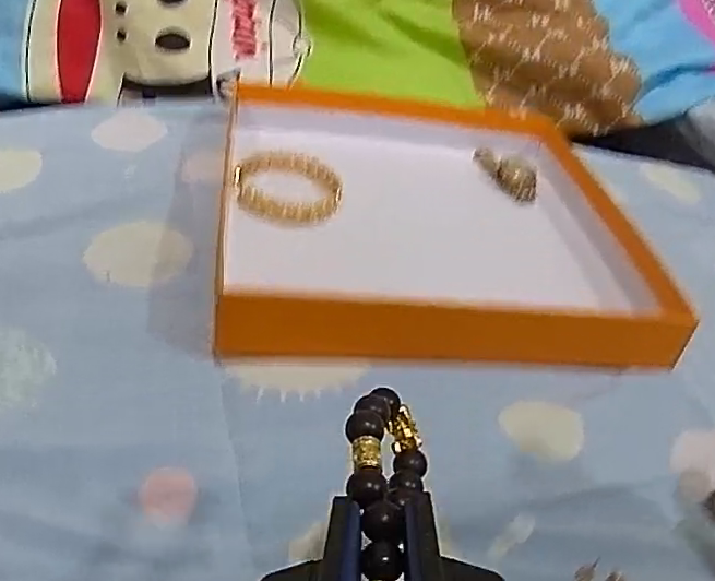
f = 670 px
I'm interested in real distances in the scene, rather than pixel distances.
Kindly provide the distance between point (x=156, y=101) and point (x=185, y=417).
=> about 0.305 meters
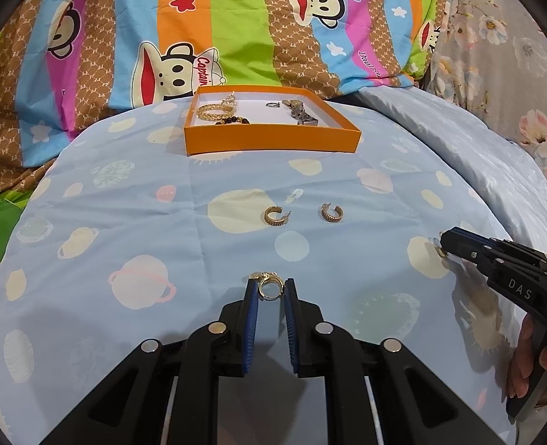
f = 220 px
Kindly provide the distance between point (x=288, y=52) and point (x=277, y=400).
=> about 0.635 meters
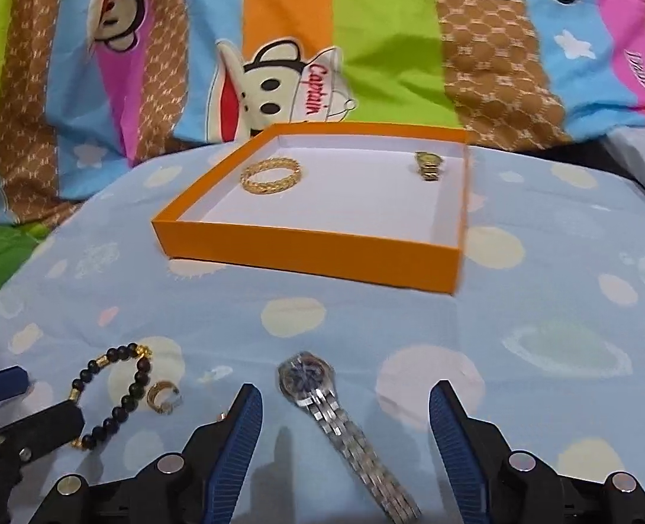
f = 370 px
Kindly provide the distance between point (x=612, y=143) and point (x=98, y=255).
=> about 0.559 meters
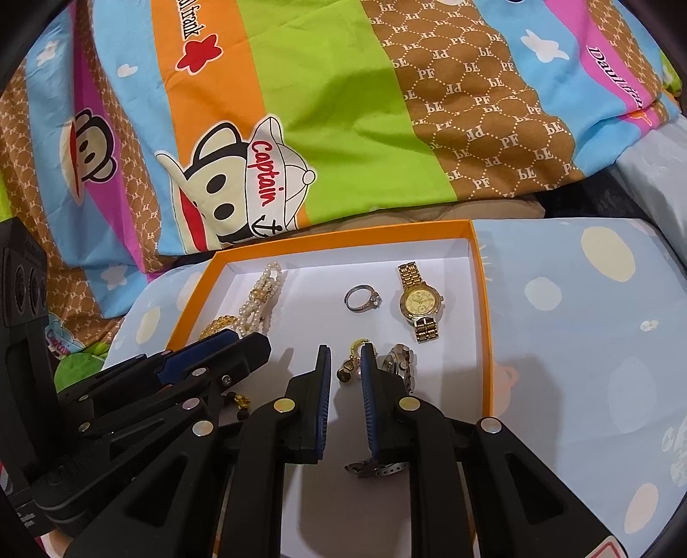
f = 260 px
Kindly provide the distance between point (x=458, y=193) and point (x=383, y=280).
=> about 0.136 meters
